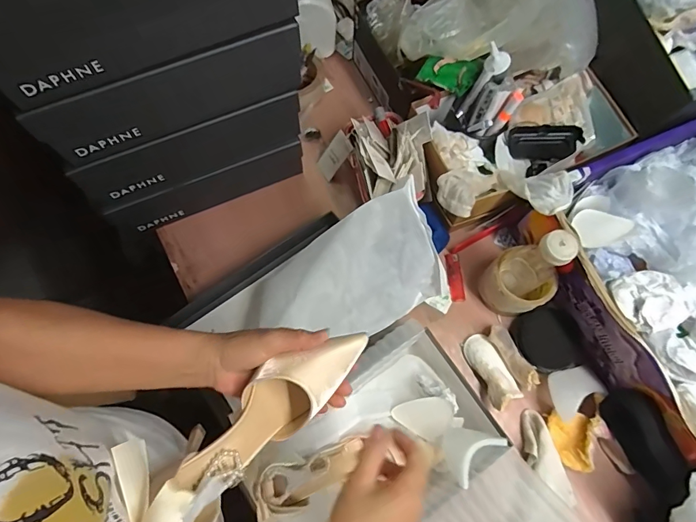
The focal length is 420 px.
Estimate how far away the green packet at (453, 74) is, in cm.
63.9
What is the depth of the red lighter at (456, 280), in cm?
66.6
